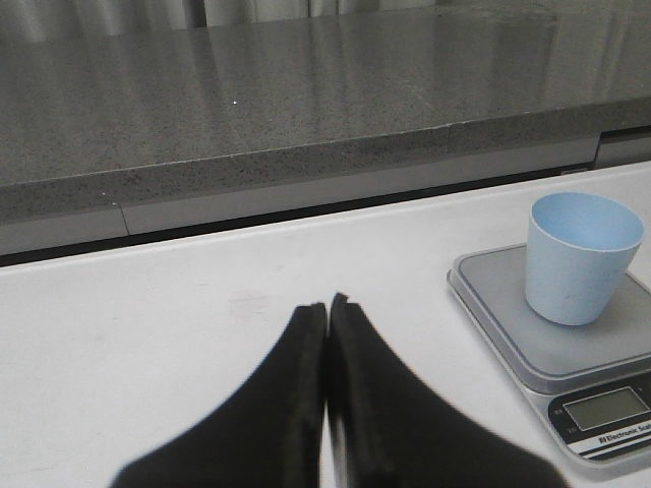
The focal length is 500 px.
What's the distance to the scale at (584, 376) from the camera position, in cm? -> 35.0 centimetres
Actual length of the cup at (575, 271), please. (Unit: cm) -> 9.9 centimetres
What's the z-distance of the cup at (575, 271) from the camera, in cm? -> 34.9 centimetres
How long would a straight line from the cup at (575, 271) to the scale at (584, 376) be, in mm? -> 73 millimetres
